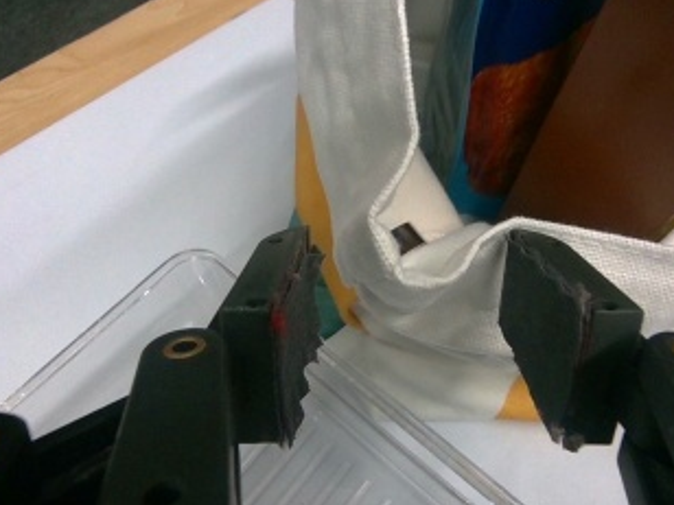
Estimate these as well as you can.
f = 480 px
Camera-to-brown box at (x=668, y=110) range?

12.4 cm.

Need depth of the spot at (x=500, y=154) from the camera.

19.2 cm.

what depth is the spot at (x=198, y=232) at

24.3 cm.

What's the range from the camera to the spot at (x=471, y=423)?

19.3 cm.

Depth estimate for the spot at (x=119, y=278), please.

23.1 cm.

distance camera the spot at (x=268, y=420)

8.0 cm.

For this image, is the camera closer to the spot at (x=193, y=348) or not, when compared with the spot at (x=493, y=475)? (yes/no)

Yes.

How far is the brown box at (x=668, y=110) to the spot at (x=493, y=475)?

14.4 cm.

